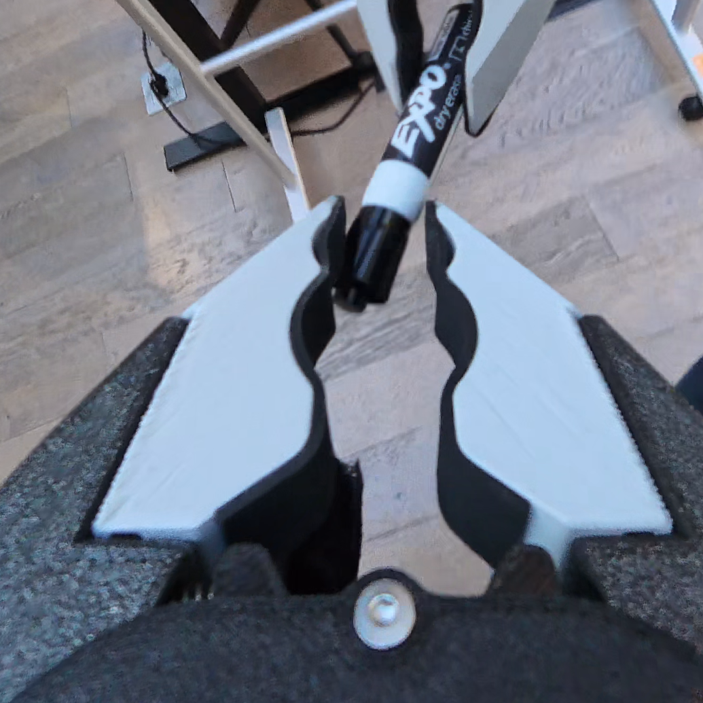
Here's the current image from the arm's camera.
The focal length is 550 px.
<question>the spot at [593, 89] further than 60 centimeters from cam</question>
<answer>Yes</answer>
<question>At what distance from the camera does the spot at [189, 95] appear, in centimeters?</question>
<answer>150.1 centimeters</answer>
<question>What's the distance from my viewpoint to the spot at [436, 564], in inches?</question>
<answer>44.5 inches</answer>
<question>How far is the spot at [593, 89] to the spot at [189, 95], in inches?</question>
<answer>43.1 inches</answer>
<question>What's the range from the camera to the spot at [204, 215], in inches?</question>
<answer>55.9 inches</answer>
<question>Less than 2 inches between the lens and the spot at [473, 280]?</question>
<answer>No</answer>
